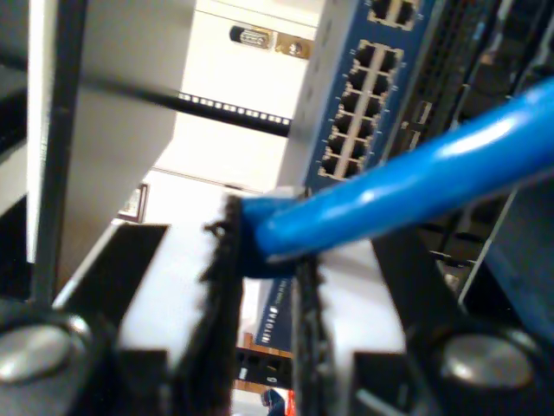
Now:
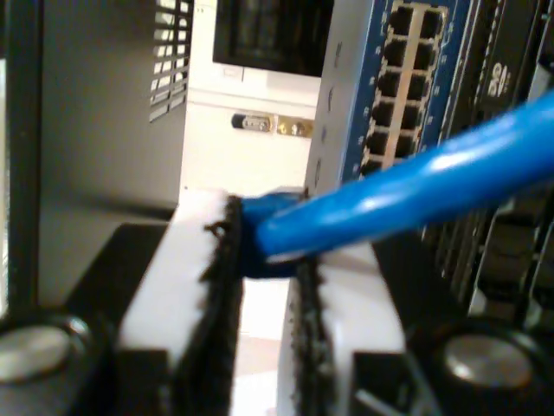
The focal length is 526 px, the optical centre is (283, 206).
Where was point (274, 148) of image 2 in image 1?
[271, 66]
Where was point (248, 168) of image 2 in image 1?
[243, 85]
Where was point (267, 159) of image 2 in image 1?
[262, 77]
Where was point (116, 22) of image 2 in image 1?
out of view
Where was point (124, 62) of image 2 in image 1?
out of view
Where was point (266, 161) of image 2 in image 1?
[261, 79]
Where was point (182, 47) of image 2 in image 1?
out of view
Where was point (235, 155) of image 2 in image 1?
[230, 70]
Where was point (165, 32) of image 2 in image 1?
out of view
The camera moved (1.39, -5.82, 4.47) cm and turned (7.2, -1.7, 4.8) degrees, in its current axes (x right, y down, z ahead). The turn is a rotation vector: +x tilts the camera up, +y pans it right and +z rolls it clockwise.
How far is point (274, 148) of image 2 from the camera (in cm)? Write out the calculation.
In image 1: (271, 66)
Lens distortion: small
With the camera's turn undone = (271, 66) rotated by (-7.2, 1.7, -4.8) degrees = (278, 136)
Parallax in y = 136 - 148 = -12 px
Pixels from centre = 136 - 206 = -70 px
Depth = (focal length * move down - pixels from centre * move ahead) / parallax = (526 * (-5.82) - (-70) * 4.47) / (-12) = (-3061.32 - (-312.9)) / (-12) = -2748.42 / (-12) = 229.0 cm
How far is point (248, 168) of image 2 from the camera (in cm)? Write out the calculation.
In image 1: (243, 85)
Lens distortion: small
With the camera's turn undone = (243, 85) rotated by (-7.2, 1.7, -4.8) degrees = (252, 156)
Parallax in y = 156 - 168 = -12 px
Pixels from centre = 156 - 206 = -50 px
Depth = (focal length * move down - pixels from centre * move ahead) / parallax = (526 * (-5.82) - (-50) * 4.47) / (-12) = (-3061.32 - (-223.5)) / (-12) = -2837.82 / (-12) = 236.5 cm
